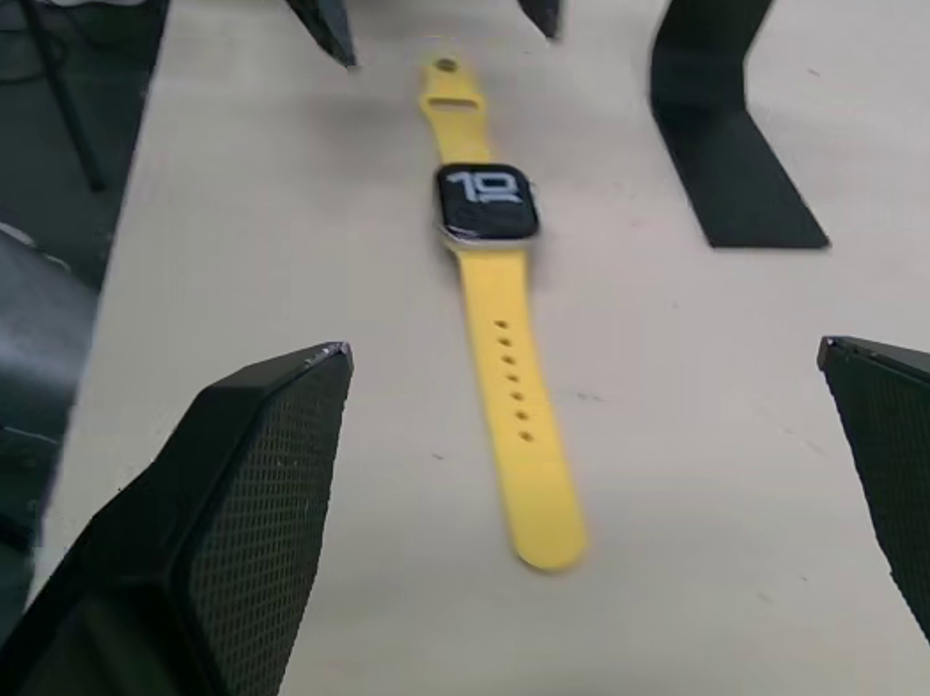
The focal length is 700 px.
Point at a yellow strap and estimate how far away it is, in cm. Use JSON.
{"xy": [542, 509], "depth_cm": 18.4}
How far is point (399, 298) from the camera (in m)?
0.220
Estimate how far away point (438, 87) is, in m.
0.290
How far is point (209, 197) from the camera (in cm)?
23.2
